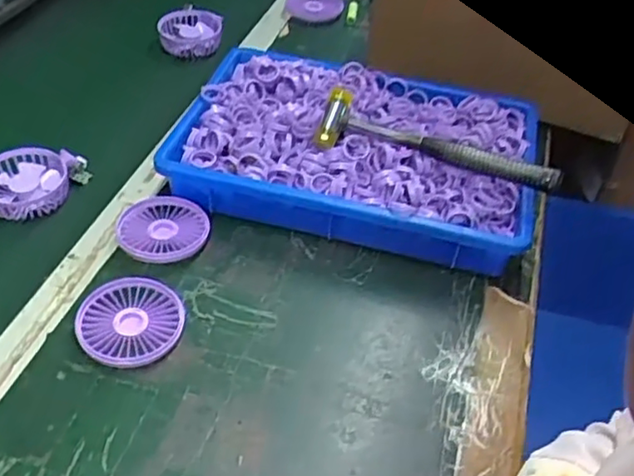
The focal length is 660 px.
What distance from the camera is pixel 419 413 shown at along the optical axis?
21.18 inches

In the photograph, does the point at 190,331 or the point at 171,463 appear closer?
the point at 171,463

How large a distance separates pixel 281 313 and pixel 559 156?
0.51m

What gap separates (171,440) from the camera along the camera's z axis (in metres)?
0.50

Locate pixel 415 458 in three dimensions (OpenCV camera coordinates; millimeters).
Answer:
(76, 171, 509)

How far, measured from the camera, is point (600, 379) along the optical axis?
115.3 cm

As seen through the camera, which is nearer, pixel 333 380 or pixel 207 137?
pixel 333 380

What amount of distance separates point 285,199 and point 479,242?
0.19 metres

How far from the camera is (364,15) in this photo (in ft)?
3.28

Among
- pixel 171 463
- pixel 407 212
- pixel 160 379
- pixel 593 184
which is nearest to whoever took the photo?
pixel 171 463

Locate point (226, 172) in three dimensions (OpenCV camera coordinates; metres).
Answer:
(-0.090, -0.065, 0.654)

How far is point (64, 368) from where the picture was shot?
53.2 cm

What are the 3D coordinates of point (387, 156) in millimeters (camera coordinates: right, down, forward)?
(70, -80, 652)

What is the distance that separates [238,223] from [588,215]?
0.63m

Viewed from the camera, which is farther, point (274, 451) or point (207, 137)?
point (207, 137)

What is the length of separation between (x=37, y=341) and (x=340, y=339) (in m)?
0.26

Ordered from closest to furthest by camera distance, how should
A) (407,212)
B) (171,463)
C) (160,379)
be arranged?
1. (171,463)
2. (160,379)
3. (407,212)

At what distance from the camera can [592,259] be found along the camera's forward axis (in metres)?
1.10

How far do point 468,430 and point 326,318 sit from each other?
155 mm

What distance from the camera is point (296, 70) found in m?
0.77

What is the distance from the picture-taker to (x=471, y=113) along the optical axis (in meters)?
0.74

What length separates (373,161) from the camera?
0.66 meters

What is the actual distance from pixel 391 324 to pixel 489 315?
93 mm
